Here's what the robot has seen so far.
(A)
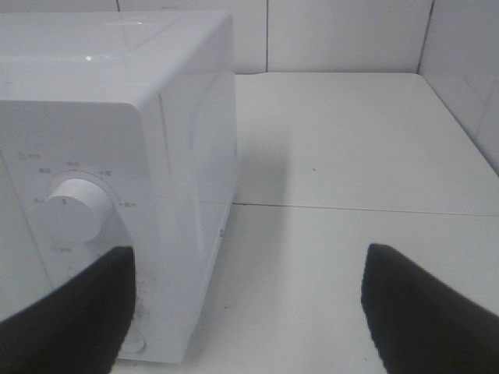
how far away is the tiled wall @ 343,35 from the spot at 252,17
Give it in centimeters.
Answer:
22.3
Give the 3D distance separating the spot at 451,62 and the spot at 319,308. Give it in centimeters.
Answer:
63.0
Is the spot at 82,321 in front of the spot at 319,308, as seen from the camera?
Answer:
yes
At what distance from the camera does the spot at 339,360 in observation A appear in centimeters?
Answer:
35.1
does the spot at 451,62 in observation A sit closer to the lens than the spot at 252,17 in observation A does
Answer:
yes
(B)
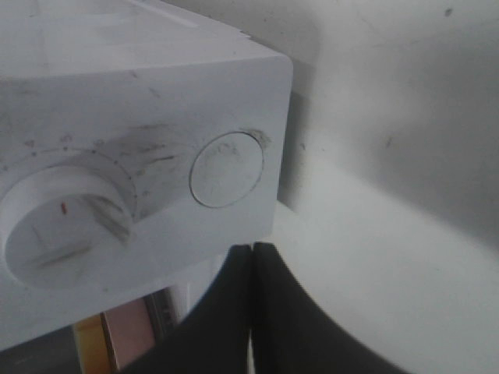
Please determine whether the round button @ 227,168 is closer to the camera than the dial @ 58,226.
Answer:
no
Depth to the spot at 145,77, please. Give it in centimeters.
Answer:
12.3
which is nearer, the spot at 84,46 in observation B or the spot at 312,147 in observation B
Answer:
spot at 84,46 in observation B
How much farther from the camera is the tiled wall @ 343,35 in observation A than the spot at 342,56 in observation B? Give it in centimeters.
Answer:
79.8
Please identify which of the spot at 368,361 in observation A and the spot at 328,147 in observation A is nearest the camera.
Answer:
spot at 368,361 in observation A
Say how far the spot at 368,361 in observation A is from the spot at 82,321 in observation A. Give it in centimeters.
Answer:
33.1
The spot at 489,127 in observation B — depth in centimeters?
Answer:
11.3
